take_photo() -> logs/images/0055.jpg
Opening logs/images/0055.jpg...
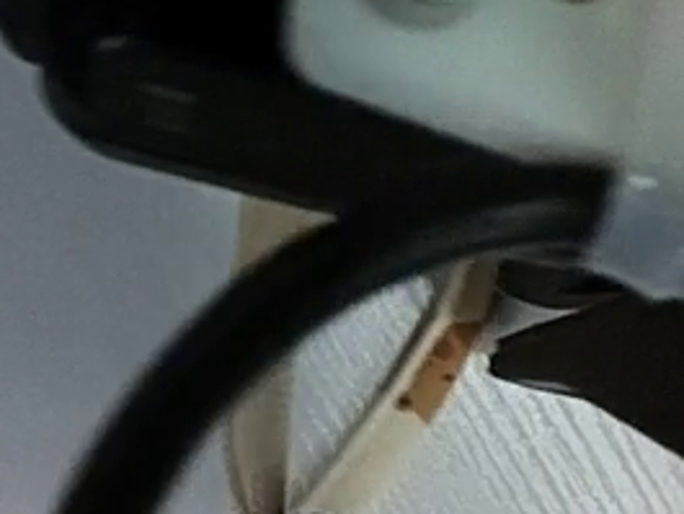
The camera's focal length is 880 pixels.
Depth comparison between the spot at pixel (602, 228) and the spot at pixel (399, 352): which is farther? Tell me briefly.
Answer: The spot at pixel (399, 352) sits farther back.
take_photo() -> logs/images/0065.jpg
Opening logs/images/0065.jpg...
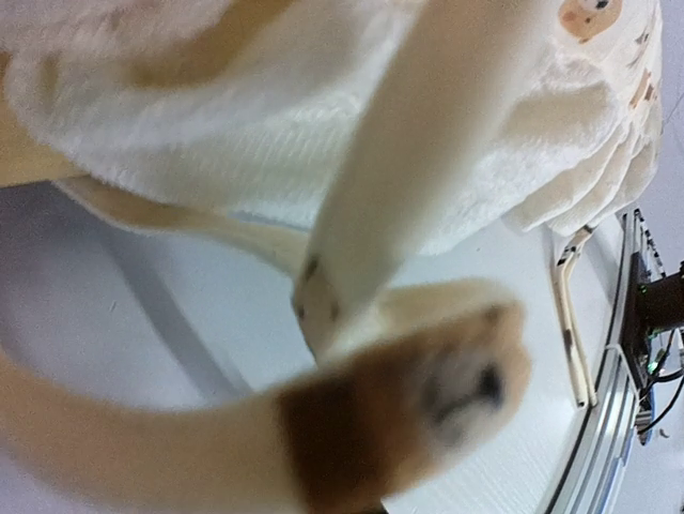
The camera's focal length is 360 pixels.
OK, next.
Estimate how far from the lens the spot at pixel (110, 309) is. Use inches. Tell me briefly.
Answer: About 4.4 inches.
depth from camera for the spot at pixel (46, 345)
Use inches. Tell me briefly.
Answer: 3.7 inches, roughly.
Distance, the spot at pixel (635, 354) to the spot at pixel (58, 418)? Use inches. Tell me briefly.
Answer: 17.5 inches
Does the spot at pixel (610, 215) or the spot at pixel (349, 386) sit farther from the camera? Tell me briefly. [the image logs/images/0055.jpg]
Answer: Probably the spot at pixel (349, 386).
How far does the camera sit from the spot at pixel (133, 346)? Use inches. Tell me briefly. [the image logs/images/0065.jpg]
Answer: Its depth is about 4.4 inches.
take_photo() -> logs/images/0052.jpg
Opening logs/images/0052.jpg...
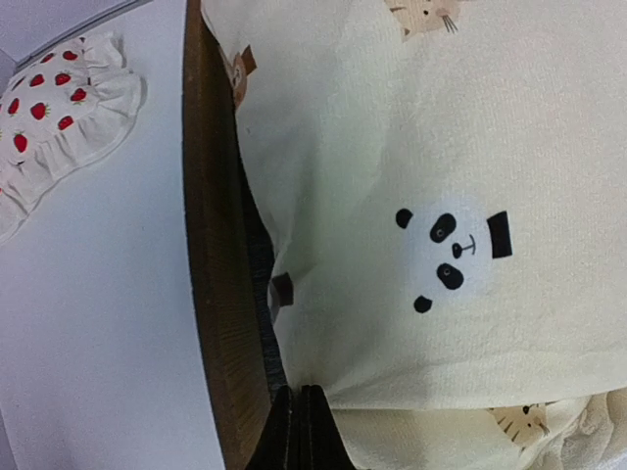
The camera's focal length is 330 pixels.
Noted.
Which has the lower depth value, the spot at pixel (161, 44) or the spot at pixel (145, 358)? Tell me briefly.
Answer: The spot at pixel (145, 358) is the nearer one.
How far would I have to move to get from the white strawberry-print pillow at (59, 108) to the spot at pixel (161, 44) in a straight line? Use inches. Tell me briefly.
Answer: ~4.9 inches
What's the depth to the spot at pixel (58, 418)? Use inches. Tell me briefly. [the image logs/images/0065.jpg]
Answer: About 3.4 inches from the camera.
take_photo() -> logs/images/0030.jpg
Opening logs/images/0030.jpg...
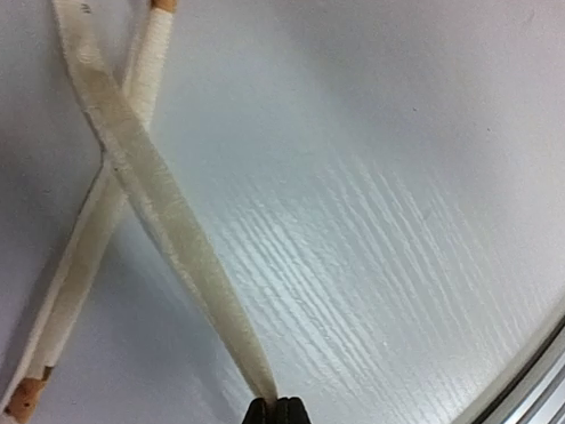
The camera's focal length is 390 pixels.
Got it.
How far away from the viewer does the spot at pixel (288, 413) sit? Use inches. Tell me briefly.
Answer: That's 3.2 inches.
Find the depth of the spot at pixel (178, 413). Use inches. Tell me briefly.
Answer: Roughly 4.6 inches.
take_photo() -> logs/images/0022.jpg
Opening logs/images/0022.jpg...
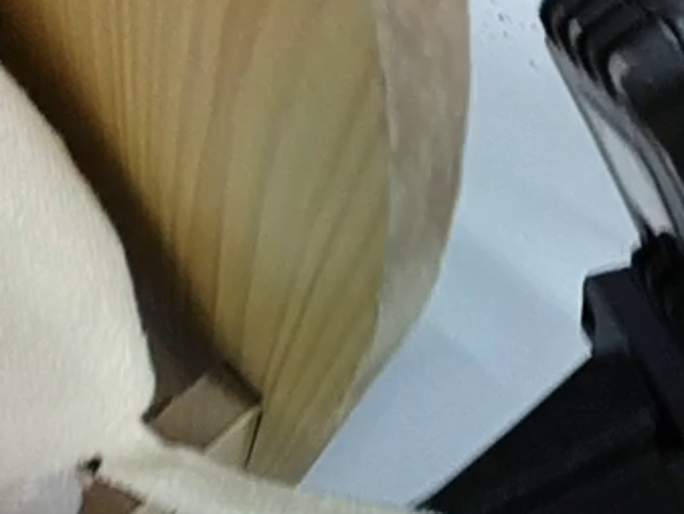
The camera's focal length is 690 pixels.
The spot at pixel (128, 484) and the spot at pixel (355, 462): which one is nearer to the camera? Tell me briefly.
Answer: Going with the spot at pixel (128, 484).
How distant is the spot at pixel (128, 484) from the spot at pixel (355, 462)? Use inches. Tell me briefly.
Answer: I get 5.1 inches.
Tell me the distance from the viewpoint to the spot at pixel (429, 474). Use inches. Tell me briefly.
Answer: That's 8.2 inches.
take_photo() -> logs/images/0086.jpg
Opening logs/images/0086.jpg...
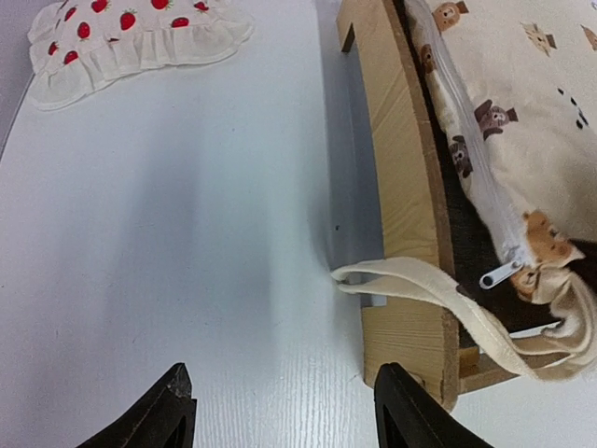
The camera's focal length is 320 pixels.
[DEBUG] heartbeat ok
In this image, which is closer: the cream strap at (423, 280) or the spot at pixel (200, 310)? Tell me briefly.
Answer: The cream strap at (423, 280), I think.
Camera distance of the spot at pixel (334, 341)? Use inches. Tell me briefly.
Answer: 8.9 inches.
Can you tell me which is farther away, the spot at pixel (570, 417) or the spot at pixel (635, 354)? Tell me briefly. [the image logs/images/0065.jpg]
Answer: That's the spot at pixel (635, 354).
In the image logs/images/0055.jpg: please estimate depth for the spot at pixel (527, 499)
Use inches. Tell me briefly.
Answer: 6.9 inches.
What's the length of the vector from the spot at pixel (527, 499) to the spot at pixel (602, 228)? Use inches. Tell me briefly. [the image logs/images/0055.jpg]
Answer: roughly 5.6 inches
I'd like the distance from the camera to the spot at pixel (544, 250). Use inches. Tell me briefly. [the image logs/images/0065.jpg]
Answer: I'd say 10.4 inches.
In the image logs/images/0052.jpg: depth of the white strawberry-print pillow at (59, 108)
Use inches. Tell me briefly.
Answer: The camera is 9.0 inches from the white strawberry-print pillow at (59, 108).
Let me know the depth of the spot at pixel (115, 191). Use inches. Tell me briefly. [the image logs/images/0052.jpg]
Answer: 10.2 inches, roughly.
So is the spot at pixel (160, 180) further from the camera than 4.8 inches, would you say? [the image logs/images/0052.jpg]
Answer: yes
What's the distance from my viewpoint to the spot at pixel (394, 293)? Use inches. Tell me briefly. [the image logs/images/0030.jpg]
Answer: Roughly 5.4 inches from the viewpoint.
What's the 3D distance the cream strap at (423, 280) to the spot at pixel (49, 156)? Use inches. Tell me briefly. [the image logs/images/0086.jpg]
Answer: approx 12.6 inches
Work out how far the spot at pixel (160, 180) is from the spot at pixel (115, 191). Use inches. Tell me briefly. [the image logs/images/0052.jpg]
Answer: About 1.9 inches.
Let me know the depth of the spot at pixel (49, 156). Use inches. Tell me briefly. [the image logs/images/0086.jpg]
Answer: Somewhere near 9.4 inches.
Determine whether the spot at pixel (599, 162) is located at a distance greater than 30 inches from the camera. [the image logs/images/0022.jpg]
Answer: no
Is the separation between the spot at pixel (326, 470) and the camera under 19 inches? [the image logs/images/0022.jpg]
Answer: yes
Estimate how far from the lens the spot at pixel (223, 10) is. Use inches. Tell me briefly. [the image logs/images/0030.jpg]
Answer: Close to 4.5 inches.
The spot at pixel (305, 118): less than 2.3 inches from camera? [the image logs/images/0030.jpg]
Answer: no
